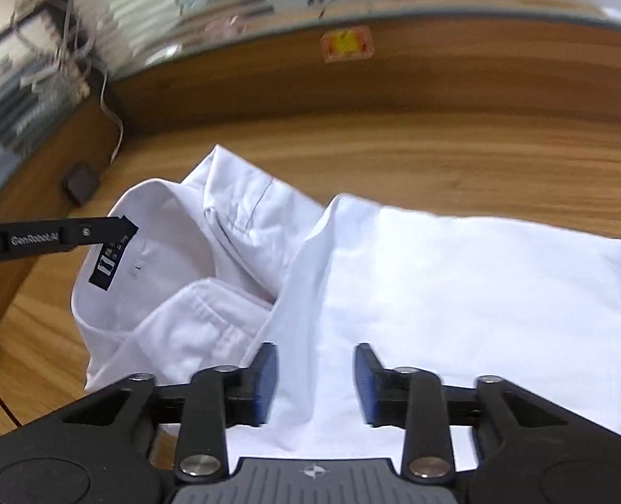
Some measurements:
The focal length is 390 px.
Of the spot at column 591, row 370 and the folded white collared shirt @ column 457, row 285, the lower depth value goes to the spot at column 591, row 370.
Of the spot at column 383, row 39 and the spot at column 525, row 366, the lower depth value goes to the spot at column 525, row 366.
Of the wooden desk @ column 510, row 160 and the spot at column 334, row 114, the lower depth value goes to the wooden desk @ column 510, row 160.
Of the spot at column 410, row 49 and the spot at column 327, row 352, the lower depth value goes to the spot at column 327, row 352.
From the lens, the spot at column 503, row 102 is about 44 cm away.
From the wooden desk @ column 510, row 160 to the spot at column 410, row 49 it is 18 cm.
